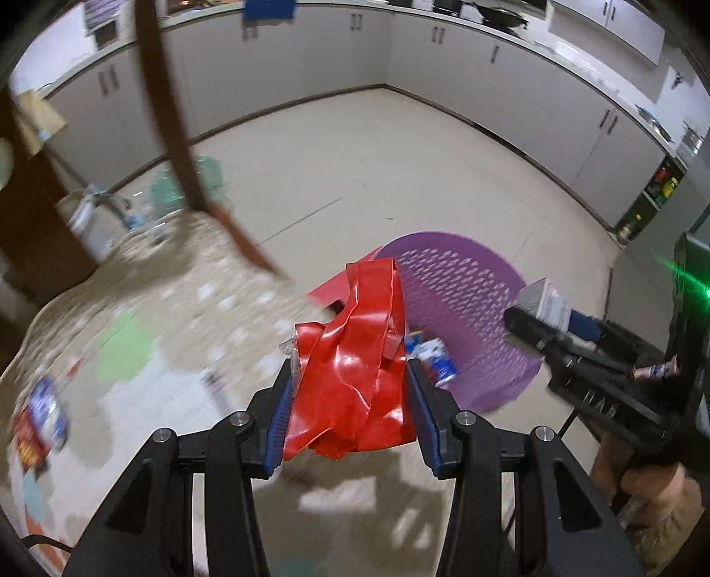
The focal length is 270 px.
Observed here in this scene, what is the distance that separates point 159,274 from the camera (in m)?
0.25

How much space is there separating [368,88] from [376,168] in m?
1.24

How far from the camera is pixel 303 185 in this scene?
103.6 cm

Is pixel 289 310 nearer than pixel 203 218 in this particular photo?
Yes

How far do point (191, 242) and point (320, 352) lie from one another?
9.67 inches

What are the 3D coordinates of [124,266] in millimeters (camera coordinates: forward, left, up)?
(235, 266, 32)

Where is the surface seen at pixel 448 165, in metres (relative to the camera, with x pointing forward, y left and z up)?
(1.244, -0.498, 0.663)

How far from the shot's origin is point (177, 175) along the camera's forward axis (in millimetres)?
220

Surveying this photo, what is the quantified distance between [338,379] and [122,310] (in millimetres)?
274

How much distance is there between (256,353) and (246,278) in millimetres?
73

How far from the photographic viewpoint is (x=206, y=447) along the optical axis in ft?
0.21

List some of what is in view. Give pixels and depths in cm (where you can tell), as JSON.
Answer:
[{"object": "blue-white wad", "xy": [40, 417]}, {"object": "crumpled red plastic wrapper", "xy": [355, 377], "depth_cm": 10.7}, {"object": "purple basket", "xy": [466, 284], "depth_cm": 35.7}, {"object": "heart-patterned quilt", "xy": [147, 337], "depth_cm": 20.7}]

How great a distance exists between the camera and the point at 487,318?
1.156 feet

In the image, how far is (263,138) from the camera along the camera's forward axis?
4.063 ft

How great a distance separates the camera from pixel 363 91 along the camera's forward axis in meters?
1.75

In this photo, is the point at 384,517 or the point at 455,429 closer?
the point at 455,429

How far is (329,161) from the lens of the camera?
1.14 metres

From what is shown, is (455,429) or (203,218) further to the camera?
(203,218)
